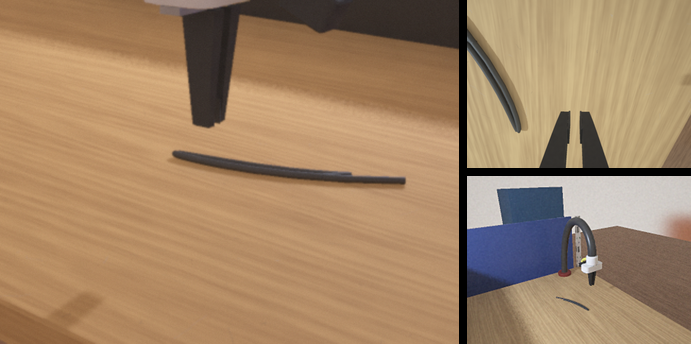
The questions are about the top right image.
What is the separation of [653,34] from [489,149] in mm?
306

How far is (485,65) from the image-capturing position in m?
0.158

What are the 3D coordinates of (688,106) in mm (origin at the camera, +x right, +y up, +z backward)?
(161, -32, -187)

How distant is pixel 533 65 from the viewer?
0.528 feet

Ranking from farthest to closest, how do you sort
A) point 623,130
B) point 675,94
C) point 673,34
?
point 623,130
point 675,94
point 673,34

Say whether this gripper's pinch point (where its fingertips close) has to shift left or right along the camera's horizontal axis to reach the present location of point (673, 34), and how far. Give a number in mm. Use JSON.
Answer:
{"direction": "right", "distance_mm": 113}

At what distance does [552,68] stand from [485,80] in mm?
92

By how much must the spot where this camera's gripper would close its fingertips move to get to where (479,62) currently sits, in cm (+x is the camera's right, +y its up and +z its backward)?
(-11.6, 5.3, -4.7)

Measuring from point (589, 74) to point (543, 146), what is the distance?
6.00 inches

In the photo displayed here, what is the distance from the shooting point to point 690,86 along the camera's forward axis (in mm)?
174

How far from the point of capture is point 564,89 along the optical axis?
0.175 meters

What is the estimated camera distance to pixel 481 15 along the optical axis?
0.450 ft

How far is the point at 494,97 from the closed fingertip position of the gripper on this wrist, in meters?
0.138

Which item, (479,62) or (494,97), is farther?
(494,97)

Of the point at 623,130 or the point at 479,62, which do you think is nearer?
the point at 479,62

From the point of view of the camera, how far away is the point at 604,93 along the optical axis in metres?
0.178

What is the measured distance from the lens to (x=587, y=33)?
14.5 centimetres

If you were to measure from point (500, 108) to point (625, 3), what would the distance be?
8.28 inches

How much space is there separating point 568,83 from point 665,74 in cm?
12.7

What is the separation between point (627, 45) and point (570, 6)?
0.078 metres

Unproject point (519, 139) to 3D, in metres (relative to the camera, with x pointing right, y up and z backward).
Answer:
(-0.100, -0.094, -0.214)

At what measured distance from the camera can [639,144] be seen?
0.219 metres

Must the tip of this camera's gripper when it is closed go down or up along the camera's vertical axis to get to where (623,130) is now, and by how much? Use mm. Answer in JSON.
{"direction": "down", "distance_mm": 48}

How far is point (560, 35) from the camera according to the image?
14.6cm

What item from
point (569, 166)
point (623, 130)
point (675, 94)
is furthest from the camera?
point (569, 166)

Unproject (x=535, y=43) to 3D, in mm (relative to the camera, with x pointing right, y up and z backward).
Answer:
(-51, 47, -150)
